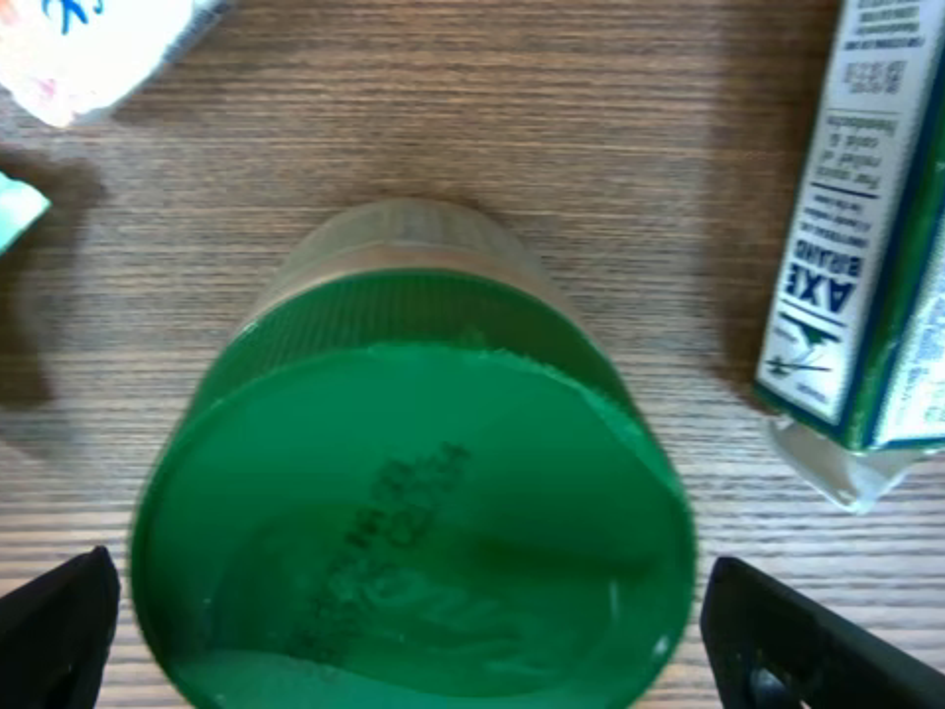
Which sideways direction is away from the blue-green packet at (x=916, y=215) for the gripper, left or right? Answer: Left
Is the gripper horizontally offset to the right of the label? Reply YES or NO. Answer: NO
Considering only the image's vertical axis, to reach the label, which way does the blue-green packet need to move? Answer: Up
